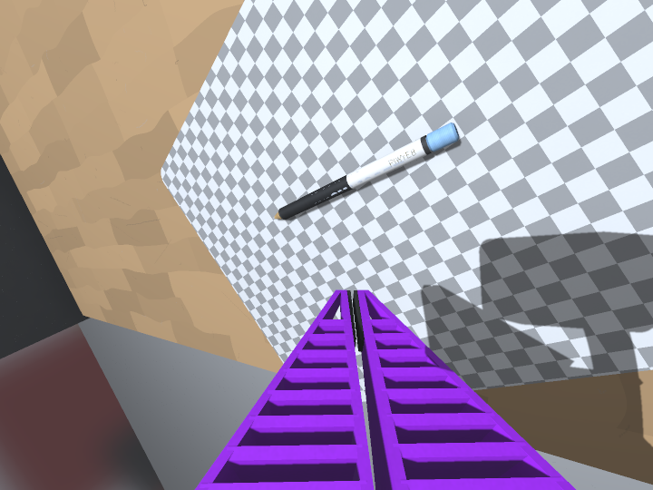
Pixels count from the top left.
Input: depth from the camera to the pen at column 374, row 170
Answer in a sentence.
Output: The range from the camera to the pen at column 374, row 170 is 14.9 centimeters.
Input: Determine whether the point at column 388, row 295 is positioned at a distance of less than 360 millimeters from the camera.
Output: yes
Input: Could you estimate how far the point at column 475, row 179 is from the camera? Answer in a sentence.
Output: From the lens, the point at column 475, row 179 is about 13.4 centimeters away.
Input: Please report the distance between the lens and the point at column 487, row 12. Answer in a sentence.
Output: The point at column 487, row 12 lies at roughly 11.2 centimeters from the camera.
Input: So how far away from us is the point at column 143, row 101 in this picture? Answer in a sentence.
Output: Seen from the camera, the point at column 143, row 101 lies at a depth of 24.3 centimeters.
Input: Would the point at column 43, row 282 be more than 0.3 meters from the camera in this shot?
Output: yes
